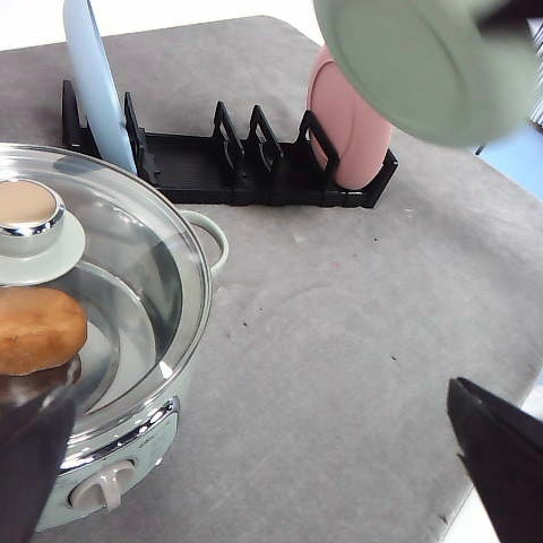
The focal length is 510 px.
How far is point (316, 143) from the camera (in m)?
0.70
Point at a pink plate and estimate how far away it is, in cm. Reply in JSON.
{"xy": [345, 130], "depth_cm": 62.5}
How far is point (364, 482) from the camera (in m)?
0.45
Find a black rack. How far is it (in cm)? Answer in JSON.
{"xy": [232, 170], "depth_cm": 64.6}
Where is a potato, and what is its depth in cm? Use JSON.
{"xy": [11, 330], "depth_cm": 33.9}
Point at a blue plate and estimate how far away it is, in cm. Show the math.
Pixel: (96, 79)
Endpoints: (76, 93), (114, 83)
Span in pixels = √((114 − 76)² + (93 − 83)²) = 39 px
Real span ≈ 3.6 cm
Distance from the camera = focal length × real span ÷ span in pixels = 510 × 3.6 ÷ 39 = 47.1 cm
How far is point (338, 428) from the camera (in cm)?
47.6
